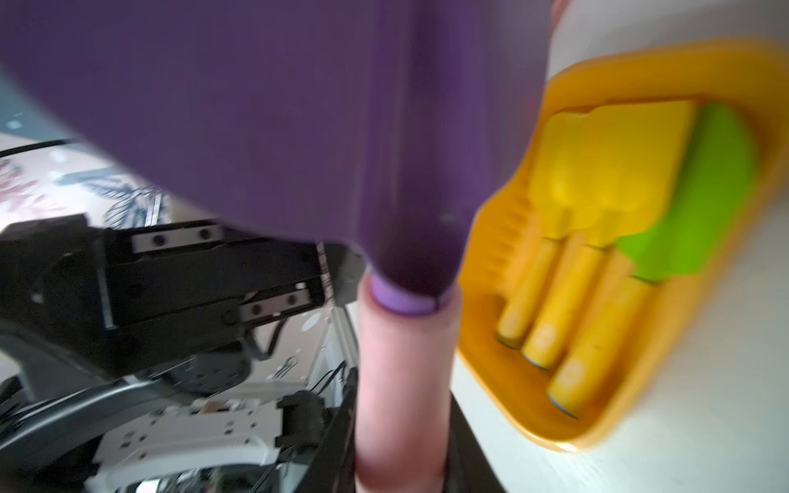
The wooden handle @ <582, 374>: how long?
0.100 metres
